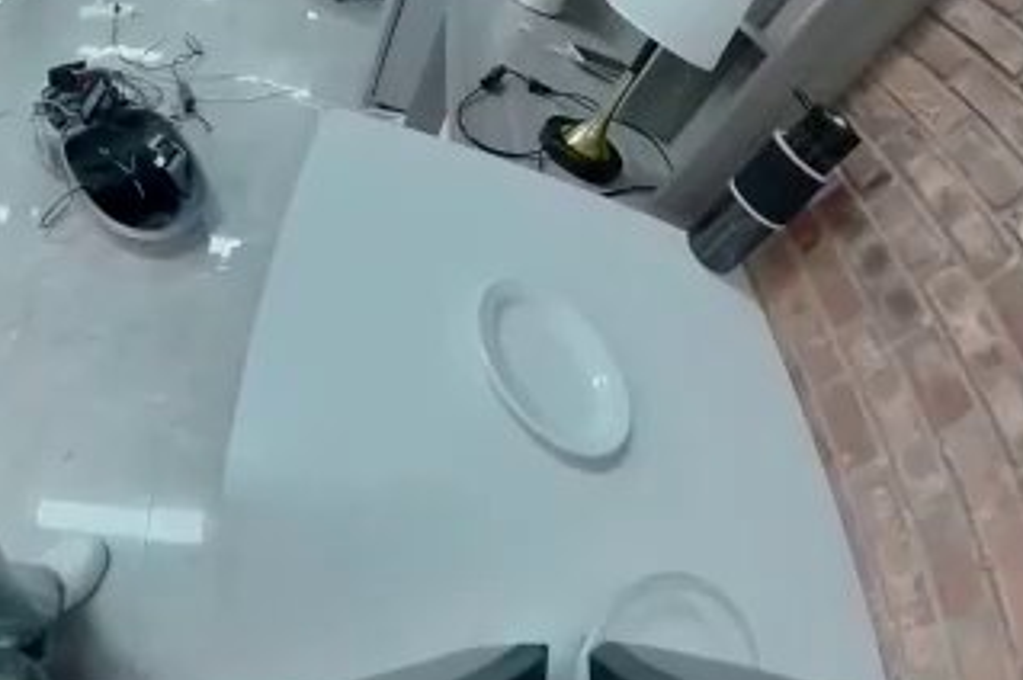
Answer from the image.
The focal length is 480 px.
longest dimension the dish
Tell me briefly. Roughly 177 millimeters.
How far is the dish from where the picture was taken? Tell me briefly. 402 millimeters.
